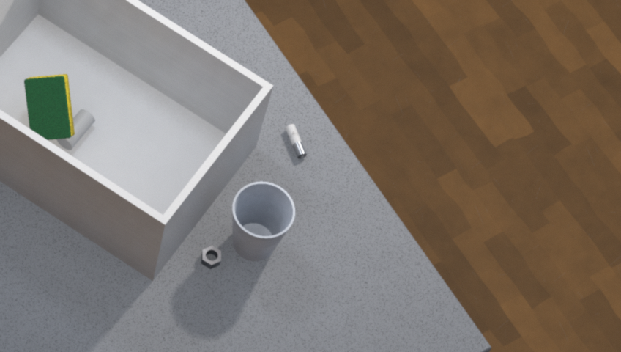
For this image, determine the depth of the nut located at (211,251). Give it in m.
Answer:
2.67
How far does the camera sit from point (33,161) (m)?
Answer:
2.57
Could you estimate how far the cup located at (261,219) is from the camera (m)?
Answer:
2.70
Now determine: point (618,260) or point (227,226), which is farther from the camera?
Answer:
point (618,260)
What depth does the camera see the battery located at (296,141) at (m)?
Answer:
2.77
what depth is the cylinder located at (80,128) at
Give it in m.
Answer:
2.71
Between point (102,207) and point (507,33), which is nearer the lens?
Answer:
point (102,207)
Checking: how far is point (99,263) from my camera right now (m)?
Answer:
2.65
